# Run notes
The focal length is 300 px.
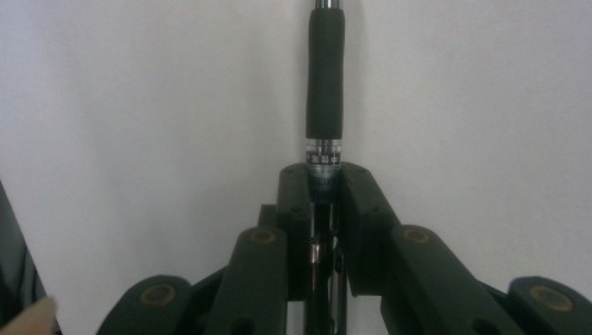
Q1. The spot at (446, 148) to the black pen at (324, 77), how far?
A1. 2.3 in

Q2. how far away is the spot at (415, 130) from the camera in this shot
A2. 4.3 in

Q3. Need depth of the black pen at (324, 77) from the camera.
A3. 3.2 in

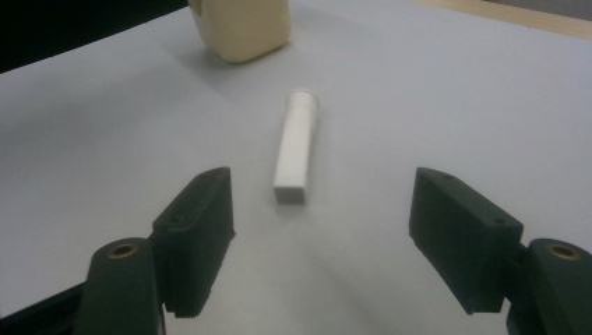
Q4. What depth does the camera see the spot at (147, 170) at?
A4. 8.7 in

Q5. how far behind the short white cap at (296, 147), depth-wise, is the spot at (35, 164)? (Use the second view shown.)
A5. 2.1 in

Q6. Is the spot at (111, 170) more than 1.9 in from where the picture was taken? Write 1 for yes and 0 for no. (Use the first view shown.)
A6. 1

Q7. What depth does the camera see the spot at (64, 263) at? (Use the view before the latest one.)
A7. 4.7 in

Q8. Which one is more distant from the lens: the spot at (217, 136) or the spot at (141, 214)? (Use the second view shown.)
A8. the spot at (217, 136)

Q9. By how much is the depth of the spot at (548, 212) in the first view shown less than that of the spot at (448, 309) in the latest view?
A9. 1.0 in

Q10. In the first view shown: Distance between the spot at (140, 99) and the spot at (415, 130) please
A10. 4.0 in

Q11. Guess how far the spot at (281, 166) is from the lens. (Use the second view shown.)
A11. 7.1 in

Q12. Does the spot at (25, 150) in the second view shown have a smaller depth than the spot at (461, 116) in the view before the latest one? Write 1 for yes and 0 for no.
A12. 0

